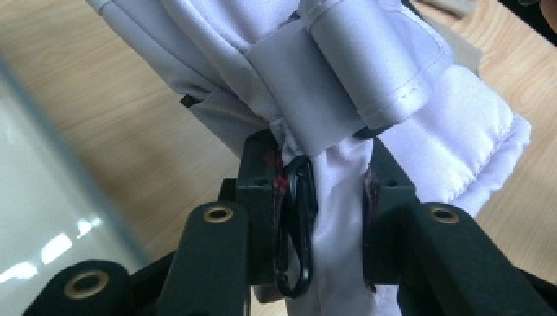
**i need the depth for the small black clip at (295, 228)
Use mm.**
about 85mm

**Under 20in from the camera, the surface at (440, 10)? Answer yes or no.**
yes

